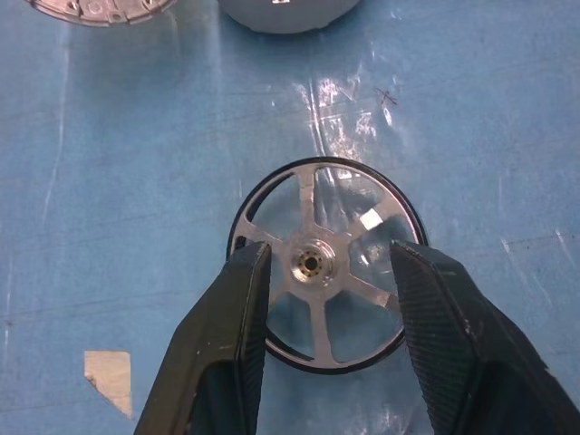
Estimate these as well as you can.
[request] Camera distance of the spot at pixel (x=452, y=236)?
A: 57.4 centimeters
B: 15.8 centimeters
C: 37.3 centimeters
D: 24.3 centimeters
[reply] B: 15.8 centimeters
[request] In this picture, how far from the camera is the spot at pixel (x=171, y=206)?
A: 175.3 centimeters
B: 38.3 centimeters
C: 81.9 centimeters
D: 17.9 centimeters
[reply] D: 17.9 centimeters
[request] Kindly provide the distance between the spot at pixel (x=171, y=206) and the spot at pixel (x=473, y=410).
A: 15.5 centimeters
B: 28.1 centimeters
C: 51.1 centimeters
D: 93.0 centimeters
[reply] A: 15.5 centimeters
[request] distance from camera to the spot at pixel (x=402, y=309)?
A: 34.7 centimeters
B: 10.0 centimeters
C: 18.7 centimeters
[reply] B: 10.0 centimeters
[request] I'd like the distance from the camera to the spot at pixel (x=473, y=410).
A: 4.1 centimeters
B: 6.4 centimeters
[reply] B: 6.4 centimeters
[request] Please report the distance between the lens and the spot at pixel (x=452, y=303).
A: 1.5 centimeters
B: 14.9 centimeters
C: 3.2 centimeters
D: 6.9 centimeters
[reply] D: 6.9 centimeters
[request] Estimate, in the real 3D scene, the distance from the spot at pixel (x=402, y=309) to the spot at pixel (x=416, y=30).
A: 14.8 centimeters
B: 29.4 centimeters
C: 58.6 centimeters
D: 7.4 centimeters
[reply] A: 14.8 centimeters
